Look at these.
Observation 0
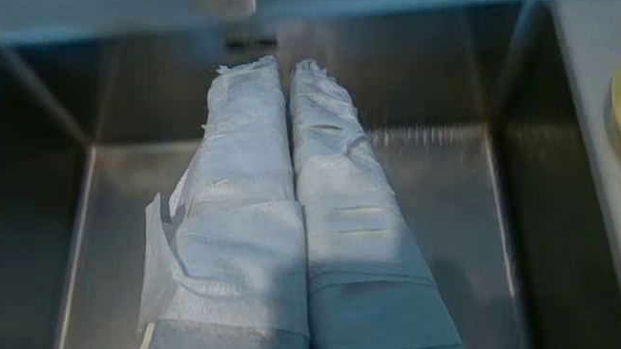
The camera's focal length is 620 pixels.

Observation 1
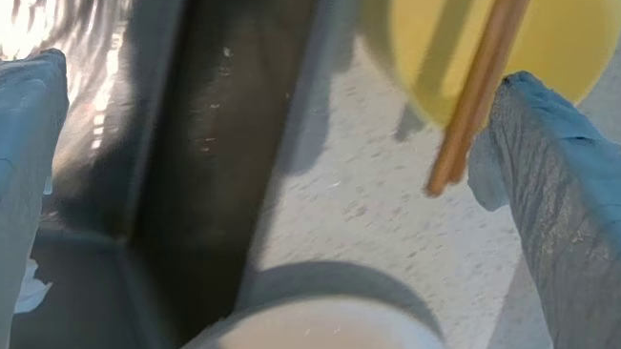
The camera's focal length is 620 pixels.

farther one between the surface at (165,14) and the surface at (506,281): the surface at (165,14)
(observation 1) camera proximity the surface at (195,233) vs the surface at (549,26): the surface at (549,26)
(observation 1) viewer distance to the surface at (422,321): 35.3cm
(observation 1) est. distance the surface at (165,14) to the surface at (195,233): 18.7cm
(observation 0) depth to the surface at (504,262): 66.0cm
